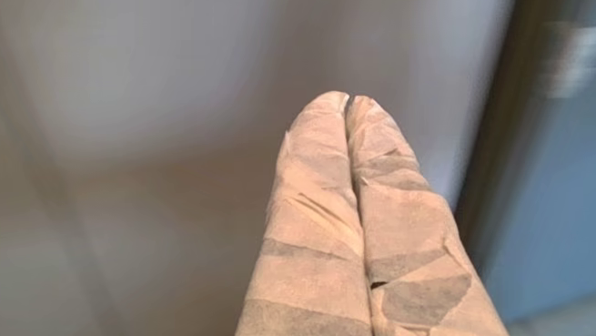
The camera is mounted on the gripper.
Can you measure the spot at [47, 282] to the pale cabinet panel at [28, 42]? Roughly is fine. 14 inches
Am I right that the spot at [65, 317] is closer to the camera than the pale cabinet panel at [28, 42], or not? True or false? false
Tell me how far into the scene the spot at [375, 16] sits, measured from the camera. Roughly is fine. 24 inches
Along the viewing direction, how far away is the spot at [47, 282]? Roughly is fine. 30 inches
